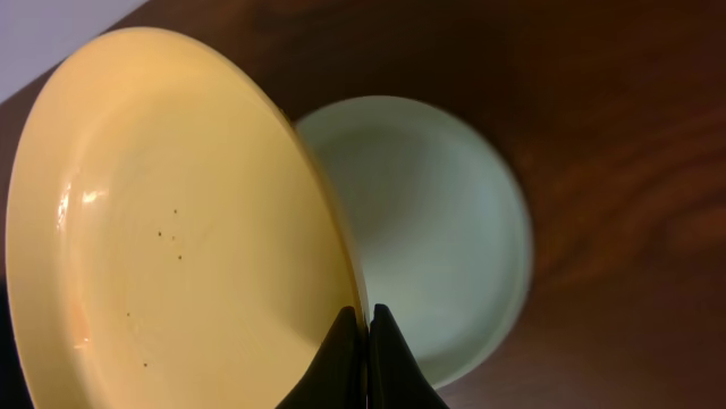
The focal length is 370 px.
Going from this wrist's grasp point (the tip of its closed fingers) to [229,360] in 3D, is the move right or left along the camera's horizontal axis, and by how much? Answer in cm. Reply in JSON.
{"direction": "left", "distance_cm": 4.7}

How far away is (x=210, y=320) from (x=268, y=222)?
0.05 metres

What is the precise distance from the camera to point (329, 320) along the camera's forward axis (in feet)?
0.37

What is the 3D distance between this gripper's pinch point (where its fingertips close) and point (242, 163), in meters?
0.07

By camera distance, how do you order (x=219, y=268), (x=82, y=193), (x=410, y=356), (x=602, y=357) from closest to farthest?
1. (x=410, y=356)
2. (x=219, y=268)
3. (x=82, y=193)
4. (x=602, y=357)

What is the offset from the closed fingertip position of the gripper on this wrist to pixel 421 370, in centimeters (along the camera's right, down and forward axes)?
(3.9, 7.1, 13.6)

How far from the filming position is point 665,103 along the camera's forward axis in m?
0.21

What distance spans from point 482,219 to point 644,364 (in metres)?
0.12

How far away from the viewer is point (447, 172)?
0.24 meters

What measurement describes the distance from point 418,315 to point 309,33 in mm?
226

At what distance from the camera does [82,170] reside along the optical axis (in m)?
0.16

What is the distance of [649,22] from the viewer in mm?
213

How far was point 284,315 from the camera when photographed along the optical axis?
0.12m

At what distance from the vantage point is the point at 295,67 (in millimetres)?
289

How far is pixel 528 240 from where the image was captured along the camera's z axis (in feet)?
0.73

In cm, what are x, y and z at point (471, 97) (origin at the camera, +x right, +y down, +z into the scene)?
(7.4, -7.0, 24.3)

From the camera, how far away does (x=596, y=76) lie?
219mm

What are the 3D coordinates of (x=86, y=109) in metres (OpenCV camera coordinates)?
(-0.109, -0.037, 0.146)

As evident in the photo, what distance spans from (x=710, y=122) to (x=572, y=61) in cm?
7.9

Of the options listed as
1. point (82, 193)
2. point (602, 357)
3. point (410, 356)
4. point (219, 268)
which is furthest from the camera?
point (602, 357)

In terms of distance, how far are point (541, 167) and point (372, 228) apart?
0.11 meters

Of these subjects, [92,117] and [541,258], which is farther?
[541,258]

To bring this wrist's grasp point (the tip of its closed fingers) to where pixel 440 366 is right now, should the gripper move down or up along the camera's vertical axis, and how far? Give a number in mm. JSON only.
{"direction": "down", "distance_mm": 68}

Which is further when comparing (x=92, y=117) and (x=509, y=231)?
(x=509, y=231)

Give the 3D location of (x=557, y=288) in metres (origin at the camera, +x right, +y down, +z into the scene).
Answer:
(0.118, 0.051, 0.218)

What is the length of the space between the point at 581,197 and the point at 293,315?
186mm
